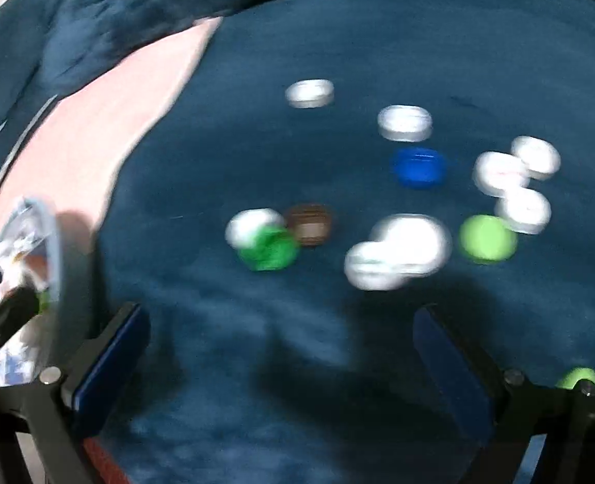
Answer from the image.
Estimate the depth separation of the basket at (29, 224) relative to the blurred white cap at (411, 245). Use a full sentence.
The depth gap between the blurred white cap at (411, 245) and the farther basket at (29, 224) is 0.09 m.
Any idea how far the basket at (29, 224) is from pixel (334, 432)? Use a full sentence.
Going straight from the basket at (29, 224) to pixel (334, 432) covers 0.36 m.
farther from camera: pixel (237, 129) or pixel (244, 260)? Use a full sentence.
Comparing how far pixel (237, 129) and pixel (244, 260) are from the camera, the farther is pixel (237, 129).
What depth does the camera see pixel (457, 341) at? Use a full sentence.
In camera coordinates, pixel (457, 341) has a depth of 0.08 m.
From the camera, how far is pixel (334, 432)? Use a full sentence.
Pixel (334, 432) is at a depth of 0.16 m.
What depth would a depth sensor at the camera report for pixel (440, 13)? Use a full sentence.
Relative to the camera, pixel (440, 13) sits at a depth of 0.23 m.
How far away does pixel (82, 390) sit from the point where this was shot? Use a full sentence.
Pixel (82, 390) has a depth from the camera of 0.06 m.
